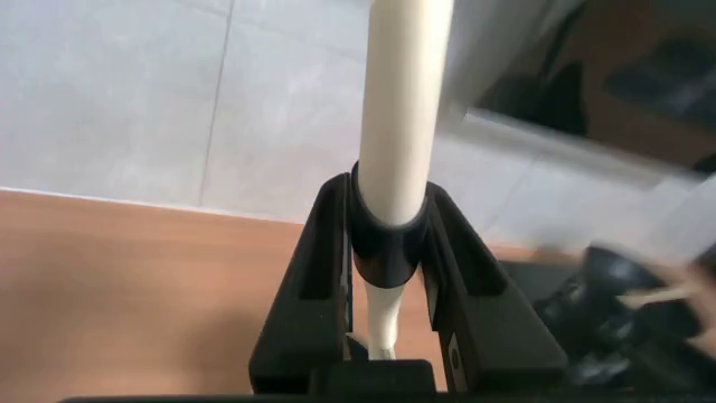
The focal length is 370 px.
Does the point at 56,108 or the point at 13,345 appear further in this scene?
the point at 56,108

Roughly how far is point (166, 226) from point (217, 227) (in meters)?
0.078

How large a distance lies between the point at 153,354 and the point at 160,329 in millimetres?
33

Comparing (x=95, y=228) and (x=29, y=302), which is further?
(x=95, y=228)

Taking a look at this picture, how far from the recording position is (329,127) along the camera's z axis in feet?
1.781

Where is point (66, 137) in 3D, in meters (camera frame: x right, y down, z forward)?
(-0.418, -0.099, 0.516)

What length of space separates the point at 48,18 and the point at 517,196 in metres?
0.790

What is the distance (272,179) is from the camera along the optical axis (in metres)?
0.607

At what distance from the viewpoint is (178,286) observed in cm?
51.5

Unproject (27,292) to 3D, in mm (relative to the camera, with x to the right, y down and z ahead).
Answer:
(-407, 107, 441)

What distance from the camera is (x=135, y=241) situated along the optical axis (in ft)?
1.796

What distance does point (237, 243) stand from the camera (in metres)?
0.607

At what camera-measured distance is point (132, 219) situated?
0.566m

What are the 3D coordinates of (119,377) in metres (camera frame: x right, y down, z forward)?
(-0.274, 0.198, 0.412)

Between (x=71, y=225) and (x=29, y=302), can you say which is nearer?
(x=29, y=302)

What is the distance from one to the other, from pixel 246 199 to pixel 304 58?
0.899 feet

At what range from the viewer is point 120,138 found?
1.741ft

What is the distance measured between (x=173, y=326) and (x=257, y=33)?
39.1 cm

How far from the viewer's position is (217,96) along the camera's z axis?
0.505 meters

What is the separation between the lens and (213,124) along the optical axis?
53.5 centimetres

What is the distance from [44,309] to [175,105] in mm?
302
